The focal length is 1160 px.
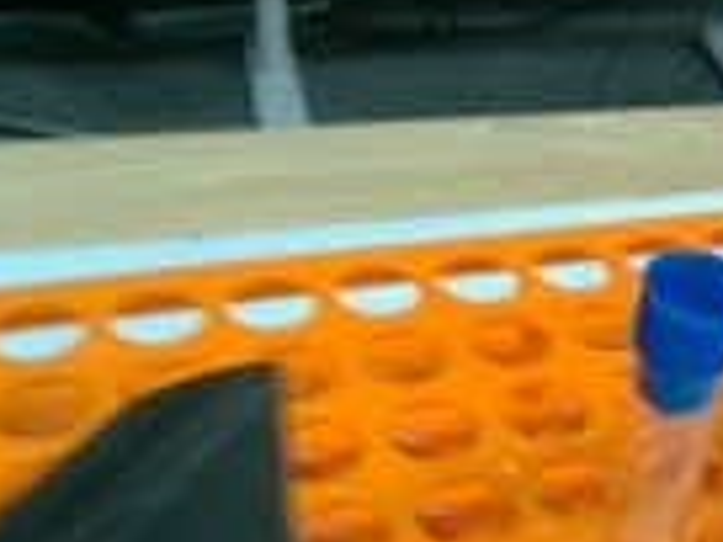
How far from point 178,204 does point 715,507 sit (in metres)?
0.252

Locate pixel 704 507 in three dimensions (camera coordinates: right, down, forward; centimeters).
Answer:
(6.3, 4.4, 20.5)

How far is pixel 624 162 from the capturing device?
44.4 cm

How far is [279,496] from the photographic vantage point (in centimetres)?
9.0

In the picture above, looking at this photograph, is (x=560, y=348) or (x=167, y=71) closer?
(x=560, y=348)

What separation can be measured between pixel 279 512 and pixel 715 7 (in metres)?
2.168

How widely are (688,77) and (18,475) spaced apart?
1786 millimetres

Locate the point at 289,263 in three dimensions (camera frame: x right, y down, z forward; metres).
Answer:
(-0.014, -0.001, 0.266)

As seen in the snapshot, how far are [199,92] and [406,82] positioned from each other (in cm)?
29.6

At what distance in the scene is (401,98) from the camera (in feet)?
5.812

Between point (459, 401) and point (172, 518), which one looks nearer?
point (172, 518)

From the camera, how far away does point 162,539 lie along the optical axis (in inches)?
2.92

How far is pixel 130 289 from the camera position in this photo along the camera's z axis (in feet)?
0.848

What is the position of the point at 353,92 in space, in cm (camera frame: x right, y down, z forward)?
(-0.2, -25.8, 177.5)

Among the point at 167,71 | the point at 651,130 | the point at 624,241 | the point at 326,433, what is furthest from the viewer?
the point at 167,71

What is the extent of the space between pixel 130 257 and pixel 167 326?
0.294 ft

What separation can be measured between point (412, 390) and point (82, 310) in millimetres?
69

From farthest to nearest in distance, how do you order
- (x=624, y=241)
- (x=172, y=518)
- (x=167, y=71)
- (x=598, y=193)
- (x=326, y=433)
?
1. (x=167, y=71)
2. (x=598, y=193)
3. (x=624, y=241)
4. (x=326, y=433)
5. (x=172, y=518)

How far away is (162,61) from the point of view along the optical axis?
185.5 centimetres

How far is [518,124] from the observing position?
0.464m

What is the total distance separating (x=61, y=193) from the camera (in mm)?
416

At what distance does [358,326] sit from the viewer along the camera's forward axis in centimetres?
24.8
